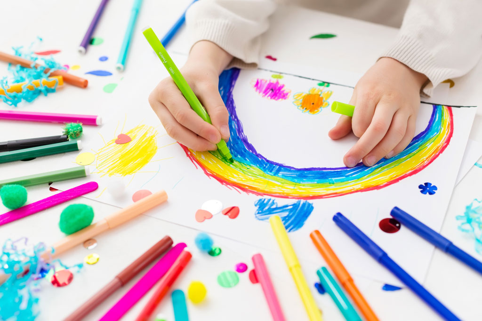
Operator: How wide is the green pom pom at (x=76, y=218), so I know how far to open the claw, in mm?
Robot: 26
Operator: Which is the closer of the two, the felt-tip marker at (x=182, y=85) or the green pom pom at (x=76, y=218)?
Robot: green pom pom
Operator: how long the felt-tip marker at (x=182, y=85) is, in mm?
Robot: 128
